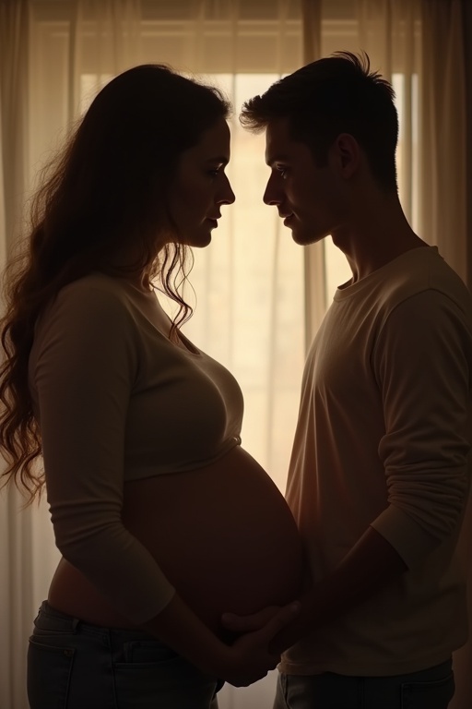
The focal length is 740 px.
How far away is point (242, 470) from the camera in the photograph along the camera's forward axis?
1274 mm

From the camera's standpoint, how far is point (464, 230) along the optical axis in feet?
7.97

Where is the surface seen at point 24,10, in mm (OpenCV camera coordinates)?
(-693, -1125, 2439)

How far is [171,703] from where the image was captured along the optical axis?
1136 millimetres

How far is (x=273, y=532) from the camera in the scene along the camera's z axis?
4.17ft

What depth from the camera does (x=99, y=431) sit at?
3.34 ft

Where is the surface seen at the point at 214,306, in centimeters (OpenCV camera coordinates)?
(-7, -16, 250)

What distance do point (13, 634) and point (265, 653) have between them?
5.21 feet

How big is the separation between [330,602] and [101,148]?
2.66ft

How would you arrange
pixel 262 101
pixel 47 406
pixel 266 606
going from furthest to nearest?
1. pixel 262 101
2. pixel 266 606
3. pixel 47 406

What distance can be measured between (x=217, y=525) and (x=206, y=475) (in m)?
0.08

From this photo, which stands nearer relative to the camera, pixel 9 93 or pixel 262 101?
pixel 262 101

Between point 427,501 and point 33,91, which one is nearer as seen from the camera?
point 427,501

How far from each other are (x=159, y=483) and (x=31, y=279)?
0.38 meters

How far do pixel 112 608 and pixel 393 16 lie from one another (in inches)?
82.7

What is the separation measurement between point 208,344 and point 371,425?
129 cm

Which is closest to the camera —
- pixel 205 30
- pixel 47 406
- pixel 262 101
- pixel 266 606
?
pixel 47 406

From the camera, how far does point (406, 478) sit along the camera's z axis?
1170mm

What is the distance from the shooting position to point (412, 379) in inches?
45.5

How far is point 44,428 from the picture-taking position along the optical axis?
1.04 metres

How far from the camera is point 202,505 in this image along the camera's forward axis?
1.18 m

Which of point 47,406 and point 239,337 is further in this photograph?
point 239,337

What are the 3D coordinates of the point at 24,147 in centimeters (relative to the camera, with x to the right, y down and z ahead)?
(-71, -69, 249)
